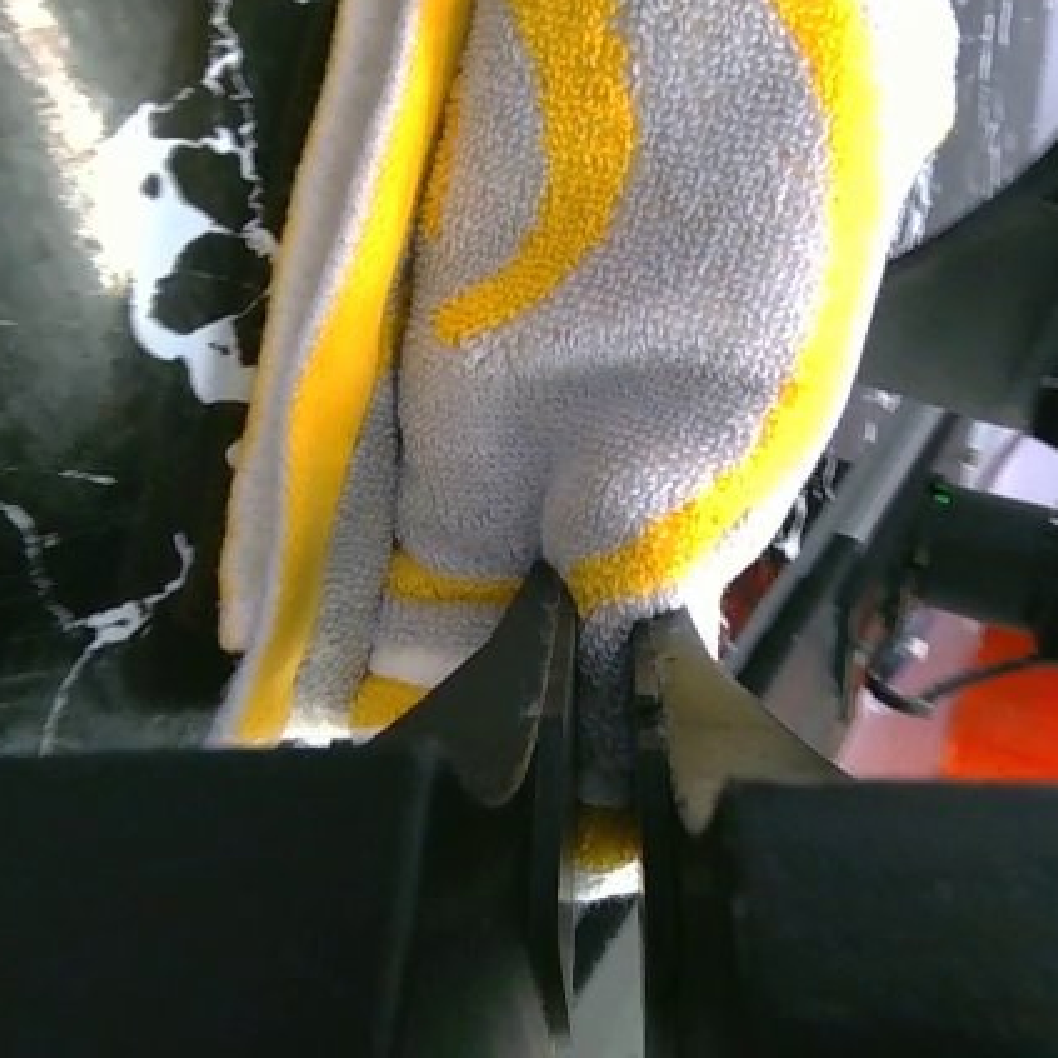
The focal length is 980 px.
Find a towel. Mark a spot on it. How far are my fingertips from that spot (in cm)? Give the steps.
Where the fingertips would meet: pixel (608, 593), depth ≈ 14.9 cm
Towel: pixel (631, 118), depth ≈ 11.7 cm
Forward = object depth − fingertip depth = 11.7 − 14.9 = -3.2 cm
Right of the fingertips ≈ 0.3 cm
Down from the fingertips ≈ -6.1 cm
Total distance = √(forward² + right² + down²) = √((-3.2)² + 0.3² + (-6.1)²) = 6.9 cm
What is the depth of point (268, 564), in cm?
12.7
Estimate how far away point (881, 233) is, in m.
0.118
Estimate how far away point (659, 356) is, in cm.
11.9
